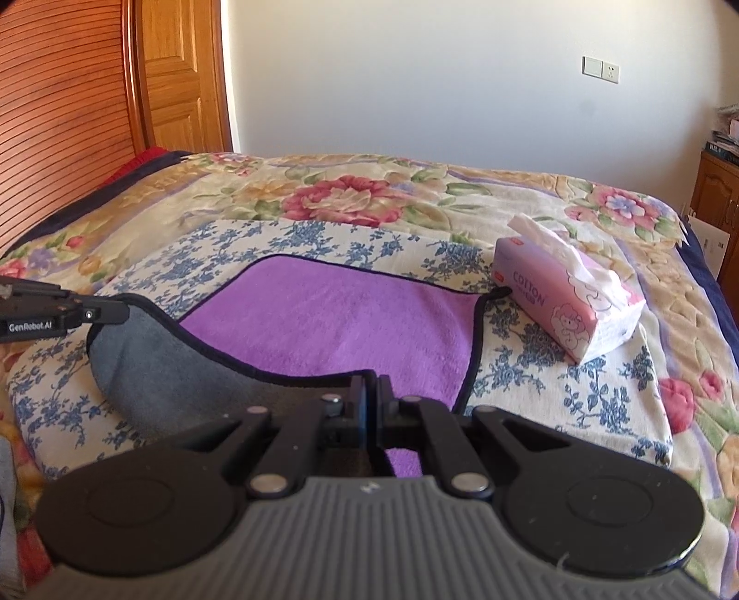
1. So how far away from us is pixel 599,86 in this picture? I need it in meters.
about 0.973 meters
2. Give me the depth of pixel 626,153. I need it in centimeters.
about 108.0 centimeters
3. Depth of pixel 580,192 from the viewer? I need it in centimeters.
about 65.1 centimeters
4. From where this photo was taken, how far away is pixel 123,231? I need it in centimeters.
about 56.1 centimeters
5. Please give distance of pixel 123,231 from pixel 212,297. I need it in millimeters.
about 422 millimeters
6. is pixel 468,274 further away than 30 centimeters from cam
yes
